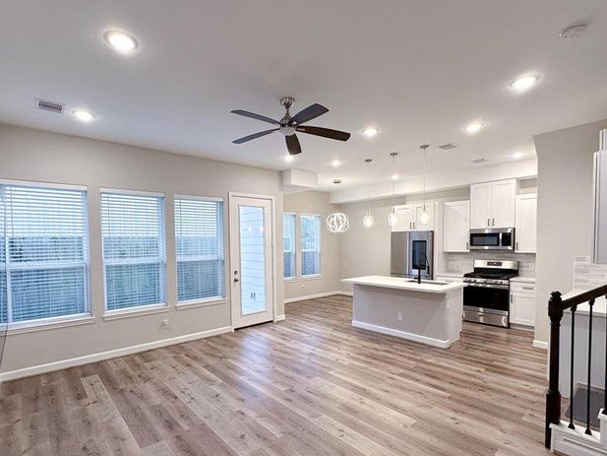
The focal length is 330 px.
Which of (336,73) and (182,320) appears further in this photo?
(182,320)

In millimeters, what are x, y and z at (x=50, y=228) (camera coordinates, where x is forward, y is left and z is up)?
(3783, 3072, -13)

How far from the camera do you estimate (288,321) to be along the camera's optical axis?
6.12m

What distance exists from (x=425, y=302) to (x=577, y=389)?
6.24ft

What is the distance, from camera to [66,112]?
3.31 meters

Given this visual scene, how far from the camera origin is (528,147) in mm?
5052

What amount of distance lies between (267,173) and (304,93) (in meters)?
3.05

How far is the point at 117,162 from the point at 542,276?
19.0ft

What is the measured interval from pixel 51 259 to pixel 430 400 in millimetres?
4478

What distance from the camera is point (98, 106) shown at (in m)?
3.20

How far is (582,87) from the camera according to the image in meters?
3.18

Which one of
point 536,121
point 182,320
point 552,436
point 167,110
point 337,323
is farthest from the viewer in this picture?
point 337,323

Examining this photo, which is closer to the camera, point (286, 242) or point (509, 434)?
point (509, 434)

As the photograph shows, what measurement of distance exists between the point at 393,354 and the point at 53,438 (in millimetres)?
3712

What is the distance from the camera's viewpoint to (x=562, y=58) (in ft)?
8.81

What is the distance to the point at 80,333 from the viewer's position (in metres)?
3.84

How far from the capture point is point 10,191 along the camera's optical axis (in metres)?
3.49

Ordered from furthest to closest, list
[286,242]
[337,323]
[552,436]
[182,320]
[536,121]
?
[286,242], [337,323], [182,320], [536,121], [552,436]

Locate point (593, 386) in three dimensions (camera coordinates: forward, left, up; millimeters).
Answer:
(3056, -2651, -1472)

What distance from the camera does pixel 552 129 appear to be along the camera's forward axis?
4.32 m

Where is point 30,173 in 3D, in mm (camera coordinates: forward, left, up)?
(3630, 3157, 609)

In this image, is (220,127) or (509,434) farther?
(220,127)

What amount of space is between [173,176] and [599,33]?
4.62 metres
